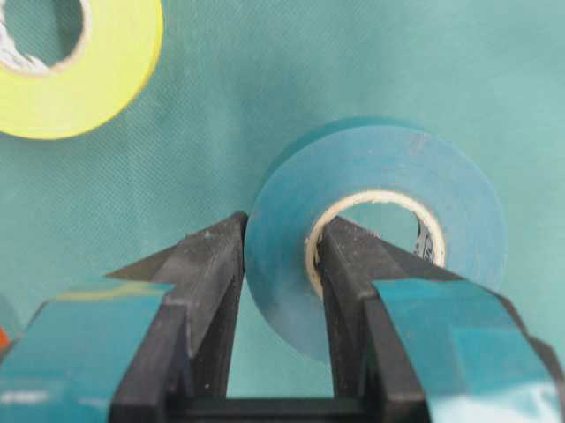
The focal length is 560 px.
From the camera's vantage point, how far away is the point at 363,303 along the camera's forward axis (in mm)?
89

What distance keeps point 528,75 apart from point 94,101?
0.516 feet

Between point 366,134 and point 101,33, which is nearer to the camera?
point 366,134

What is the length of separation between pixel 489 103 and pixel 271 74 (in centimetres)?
8.3

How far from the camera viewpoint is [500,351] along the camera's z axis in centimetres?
7.2

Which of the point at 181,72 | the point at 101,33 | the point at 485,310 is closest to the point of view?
the point at 485,310

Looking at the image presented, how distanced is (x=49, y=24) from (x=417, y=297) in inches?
6.51

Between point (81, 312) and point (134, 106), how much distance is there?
136 mm

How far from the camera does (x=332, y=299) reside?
12.0 cm

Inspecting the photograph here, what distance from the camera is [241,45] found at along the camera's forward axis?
0.201 meters

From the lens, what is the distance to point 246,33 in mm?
200

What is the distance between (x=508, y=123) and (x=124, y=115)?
0.477 ft

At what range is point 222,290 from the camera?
118 mm

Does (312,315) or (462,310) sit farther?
(312,315)

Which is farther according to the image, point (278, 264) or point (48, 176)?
point (48, 176)

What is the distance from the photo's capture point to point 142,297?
0.088m

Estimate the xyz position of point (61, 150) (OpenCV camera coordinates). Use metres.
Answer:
(-0.081, -0.021, 0.207)

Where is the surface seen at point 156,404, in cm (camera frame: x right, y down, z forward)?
(-1.4, 2.3, 6.6)

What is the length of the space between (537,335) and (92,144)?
0.658 ft

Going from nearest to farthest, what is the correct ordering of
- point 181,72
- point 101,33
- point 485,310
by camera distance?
point 485,310 → point 101,33 → point 181,72

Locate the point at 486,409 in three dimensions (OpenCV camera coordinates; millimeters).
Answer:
(24, 23, 65)

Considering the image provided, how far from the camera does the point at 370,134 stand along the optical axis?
12.9 centimetres

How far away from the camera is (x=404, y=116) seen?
21.3 cm
